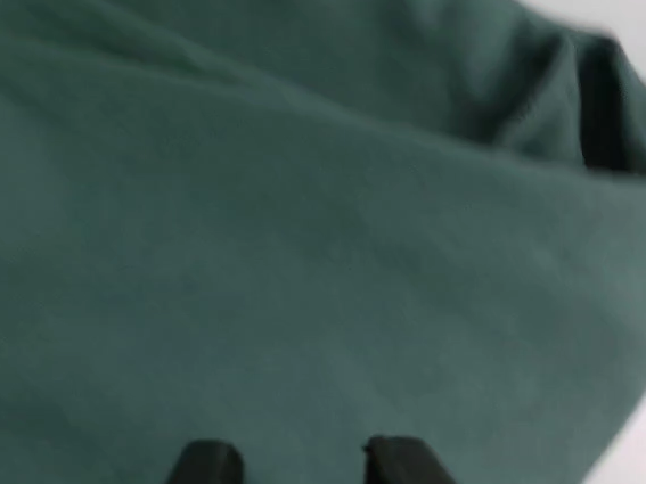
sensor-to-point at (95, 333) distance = 10.3 in
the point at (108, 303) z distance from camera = 10.4 in
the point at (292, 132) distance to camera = 11.1 in
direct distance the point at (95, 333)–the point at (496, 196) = 4.6 in
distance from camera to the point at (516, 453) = 11.4 in
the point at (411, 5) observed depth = 11.9 in
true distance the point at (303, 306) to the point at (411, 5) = 3.7 in
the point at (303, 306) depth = 10.9 in
